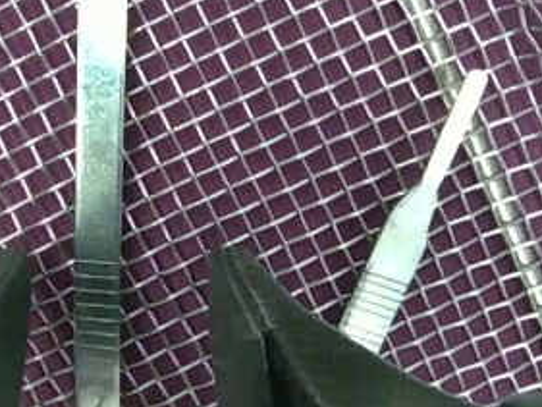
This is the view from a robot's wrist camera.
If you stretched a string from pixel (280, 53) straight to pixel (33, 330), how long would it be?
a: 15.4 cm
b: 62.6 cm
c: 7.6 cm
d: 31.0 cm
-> c: 7.6 cm
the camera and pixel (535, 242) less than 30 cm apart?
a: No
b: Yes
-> b: Yes
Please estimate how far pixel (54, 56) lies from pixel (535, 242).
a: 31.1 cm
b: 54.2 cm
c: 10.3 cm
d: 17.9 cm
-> c: 10.3 cm
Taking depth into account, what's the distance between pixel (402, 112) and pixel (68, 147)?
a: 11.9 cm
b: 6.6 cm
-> b: 6.6 cm
